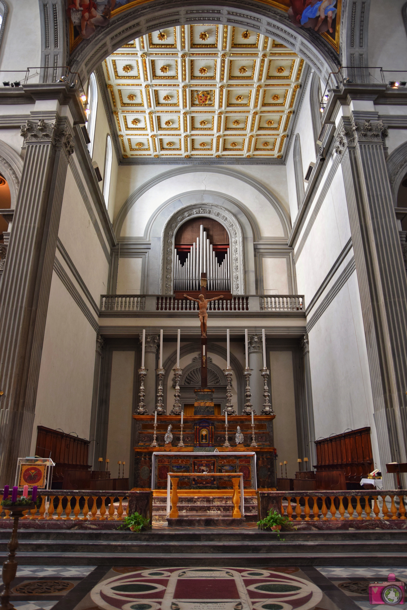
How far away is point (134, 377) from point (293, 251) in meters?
6.98

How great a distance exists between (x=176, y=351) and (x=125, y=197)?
6.14m

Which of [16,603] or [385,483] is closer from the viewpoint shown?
[16,603]

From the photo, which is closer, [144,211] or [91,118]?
[91,118]

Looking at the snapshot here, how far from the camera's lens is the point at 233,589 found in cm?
373

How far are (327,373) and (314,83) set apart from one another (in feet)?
28.7

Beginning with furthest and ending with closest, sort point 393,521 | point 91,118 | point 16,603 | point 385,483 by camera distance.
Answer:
point 91,118
point 385,483
point 393,521
point 16,603

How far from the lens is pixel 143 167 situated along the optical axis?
58.7 ft

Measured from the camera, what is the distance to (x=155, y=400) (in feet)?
47.1

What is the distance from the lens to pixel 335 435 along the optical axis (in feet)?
36.0

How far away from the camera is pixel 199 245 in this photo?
16562mm

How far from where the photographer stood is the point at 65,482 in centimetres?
879

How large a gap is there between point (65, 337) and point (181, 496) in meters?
4.86

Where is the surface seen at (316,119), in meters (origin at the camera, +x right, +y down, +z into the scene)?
(3.31, -5.42, 13.80)

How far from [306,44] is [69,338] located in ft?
29.8

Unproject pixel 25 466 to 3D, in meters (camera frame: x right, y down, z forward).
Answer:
(-2.66, 2.42, 7.07)

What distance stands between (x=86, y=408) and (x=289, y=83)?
38.7 ft

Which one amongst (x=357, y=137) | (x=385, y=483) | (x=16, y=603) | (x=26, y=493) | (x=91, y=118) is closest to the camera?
(x=16, y=603)

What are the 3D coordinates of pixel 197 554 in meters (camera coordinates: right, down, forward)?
(-0.06, 2.66, 5.04)

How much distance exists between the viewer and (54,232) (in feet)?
30.8

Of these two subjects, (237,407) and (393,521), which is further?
(237,407)

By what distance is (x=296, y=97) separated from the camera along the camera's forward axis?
51.4ft

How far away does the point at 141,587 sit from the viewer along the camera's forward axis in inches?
150
